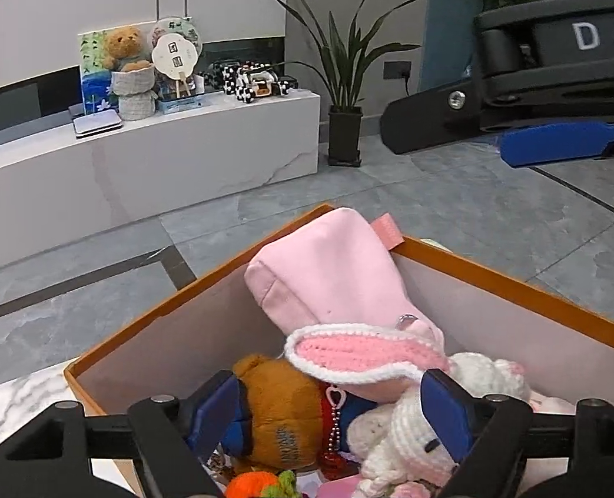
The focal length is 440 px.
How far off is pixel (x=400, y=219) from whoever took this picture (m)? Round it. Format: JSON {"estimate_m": 1.36}
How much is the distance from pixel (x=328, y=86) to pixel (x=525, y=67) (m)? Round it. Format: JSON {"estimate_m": 1.61}
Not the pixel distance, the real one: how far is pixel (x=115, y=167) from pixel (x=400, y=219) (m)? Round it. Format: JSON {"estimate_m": 0.88}
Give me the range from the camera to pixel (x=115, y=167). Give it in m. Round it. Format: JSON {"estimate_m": 1.19}
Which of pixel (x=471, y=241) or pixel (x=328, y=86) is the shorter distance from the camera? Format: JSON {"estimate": "pixel (x=471, y=241)"}
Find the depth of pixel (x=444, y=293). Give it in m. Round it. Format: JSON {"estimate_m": 0.29}
